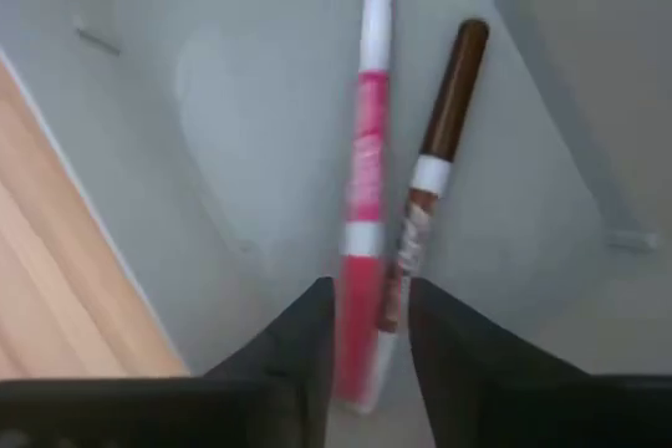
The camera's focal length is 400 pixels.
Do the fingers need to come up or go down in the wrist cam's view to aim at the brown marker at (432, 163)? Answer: up
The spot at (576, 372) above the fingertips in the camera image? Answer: no
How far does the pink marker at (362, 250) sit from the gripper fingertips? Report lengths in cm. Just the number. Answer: 2.3
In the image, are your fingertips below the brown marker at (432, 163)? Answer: yes
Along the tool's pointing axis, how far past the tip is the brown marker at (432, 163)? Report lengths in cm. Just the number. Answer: 3.6
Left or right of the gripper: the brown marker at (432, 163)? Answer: right
